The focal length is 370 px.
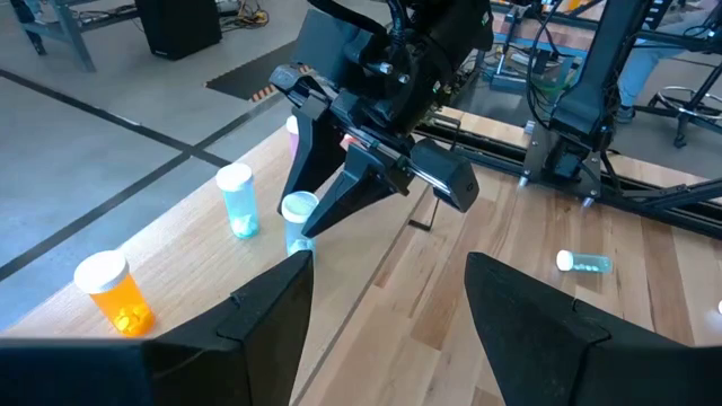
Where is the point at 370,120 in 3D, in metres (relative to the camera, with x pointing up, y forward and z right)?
(0.064, 0.271, 0.005)

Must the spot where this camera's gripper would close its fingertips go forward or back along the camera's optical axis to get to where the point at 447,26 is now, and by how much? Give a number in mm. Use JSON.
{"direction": "forward", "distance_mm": 126}

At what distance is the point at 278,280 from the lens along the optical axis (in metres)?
0.084

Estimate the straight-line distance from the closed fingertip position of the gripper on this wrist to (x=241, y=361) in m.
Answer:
0.061

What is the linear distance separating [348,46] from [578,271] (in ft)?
1.478

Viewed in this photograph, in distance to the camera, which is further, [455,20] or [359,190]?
[359,190]

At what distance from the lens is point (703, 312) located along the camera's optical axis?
46.1cm

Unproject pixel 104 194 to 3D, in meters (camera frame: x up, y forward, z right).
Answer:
(0.055, 1.730, -1.238)

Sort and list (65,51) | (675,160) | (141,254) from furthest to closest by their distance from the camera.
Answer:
1. (65,51)
2. (675,160)
3. (141,254)

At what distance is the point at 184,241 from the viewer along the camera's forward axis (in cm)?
30.9

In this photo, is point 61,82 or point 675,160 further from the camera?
point 61,82

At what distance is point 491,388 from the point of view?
0.378 metres

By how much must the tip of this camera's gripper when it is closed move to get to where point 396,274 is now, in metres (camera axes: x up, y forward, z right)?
(-0.071, 0.370, 0.033)

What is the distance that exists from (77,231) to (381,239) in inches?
68.92

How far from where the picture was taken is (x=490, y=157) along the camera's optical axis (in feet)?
2.195

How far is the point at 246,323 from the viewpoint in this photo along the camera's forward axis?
0.208 feet

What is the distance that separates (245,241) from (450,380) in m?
0.256

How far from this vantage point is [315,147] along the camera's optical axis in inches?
11.53

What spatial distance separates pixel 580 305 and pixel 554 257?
50.3 cm

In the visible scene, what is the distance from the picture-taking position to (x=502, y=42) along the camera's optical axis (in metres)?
1.490

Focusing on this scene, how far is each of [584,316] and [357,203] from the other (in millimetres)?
220

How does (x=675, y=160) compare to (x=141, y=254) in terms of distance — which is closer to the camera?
(x=141, y=254)

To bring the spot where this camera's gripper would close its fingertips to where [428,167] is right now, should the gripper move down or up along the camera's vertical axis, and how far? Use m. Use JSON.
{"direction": "up", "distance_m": 0.046}

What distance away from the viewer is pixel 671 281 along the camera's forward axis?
1.627 feet

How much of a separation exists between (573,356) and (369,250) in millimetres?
254

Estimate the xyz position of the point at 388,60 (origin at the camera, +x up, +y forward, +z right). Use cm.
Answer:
(9.4, 23.6, 1.6)

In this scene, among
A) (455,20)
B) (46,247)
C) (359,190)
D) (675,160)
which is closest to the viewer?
(455,20)
